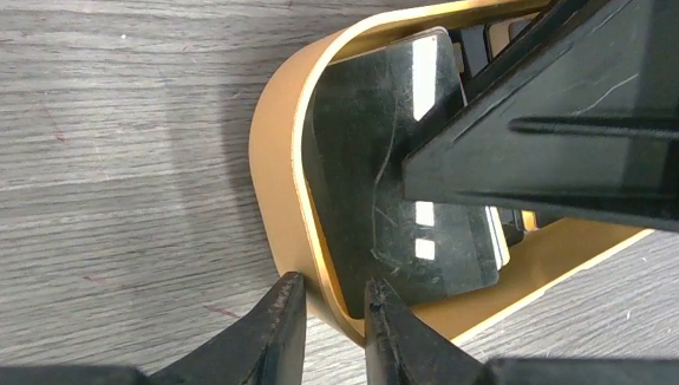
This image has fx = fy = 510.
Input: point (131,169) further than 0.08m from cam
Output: Yes
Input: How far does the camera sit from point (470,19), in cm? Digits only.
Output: 17.3
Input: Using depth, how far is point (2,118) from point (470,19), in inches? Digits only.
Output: 5.6
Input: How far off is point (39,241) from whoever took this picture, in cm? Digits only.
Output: 13.7
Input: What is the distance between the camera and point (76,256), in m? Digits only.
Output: 0.142
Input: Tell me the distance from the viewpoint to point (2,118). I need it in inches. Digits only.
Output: 5.2
